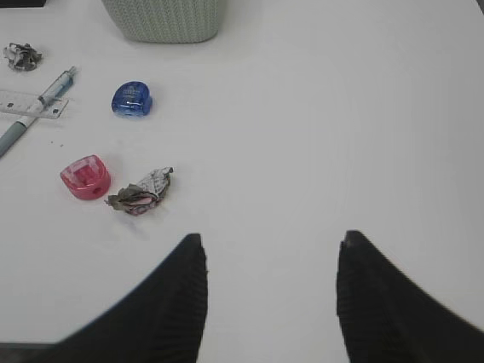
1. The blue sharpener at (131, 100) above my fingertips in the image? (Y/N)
Y
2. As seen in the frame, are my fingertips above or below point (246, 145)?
below
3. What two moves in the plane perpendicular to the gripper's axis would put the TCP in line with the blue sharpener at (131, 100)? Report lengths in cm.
14.0 cm to the left, 5.6 cm down
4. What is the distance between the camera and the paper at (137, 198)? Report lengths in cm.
~36.6 cm
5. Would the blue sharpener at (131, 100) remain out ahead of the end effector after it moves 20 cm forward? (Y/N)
Y
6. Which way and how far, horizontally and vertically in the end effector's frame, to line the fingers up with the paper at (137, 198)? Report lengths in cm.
11.2 cm to the left, 11.2 cm down
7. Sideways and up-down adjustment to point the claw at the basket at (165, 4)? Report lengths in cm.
10.9 cm to the left, 3.4 cm up
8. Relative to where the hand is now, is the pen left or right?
left
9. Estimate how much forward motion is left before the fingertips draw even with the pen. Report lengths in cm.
~36.9 cm
